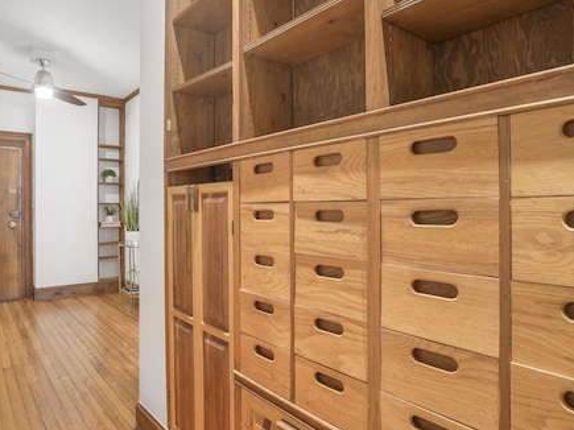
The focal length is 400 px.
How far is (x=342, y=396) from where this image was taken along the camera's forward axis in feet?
3.67

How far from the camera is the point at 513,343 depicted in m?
0.77

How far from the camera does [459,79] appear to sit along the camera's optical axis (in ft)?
3.70

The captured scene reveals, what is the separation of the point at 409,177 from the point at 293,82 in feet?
2.95

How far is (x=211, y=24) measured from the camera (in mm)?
2014

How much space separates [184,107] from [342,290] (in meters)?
1.39

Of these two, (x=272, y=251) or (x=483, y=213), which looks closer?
(x=483, y=213)

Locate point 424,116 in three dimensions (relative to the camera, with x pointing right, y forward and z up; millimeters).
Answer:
(318, 911, 228)

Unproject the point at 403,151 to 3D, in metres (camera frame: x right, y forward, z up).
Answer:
(0.28, 0.96, 0.16)

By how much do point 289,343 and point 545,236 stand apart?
82 centimetres

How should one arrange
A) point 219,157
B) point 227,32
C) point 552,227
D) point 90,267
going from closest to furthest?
point 552,227 → point 219,157 → point 227,32 → point 90,267

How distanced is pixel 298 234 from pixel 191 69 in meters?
1.28

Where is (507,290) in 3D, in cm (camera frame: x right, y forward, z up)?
(43, 78, -15)

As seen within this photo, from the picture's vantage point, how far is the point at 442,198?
34.6 inches

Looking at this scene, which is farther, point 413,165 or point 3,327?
point 3,327

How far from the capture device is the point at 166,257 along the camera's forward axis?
6.59ft

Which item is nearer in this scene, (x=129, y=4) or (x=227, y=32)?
(x=227, y=32)

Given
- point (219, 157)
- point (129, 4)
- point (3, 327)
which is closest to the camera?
point (219, 157)

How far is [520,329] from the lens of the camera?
76cm

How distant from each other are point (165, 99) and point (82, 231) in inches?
156

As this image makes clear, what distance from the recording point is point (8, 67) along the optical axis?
170 inches

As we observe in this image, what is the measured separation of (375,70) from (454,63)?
0.93ft

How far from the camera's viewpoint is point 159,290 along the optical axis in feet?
7.00
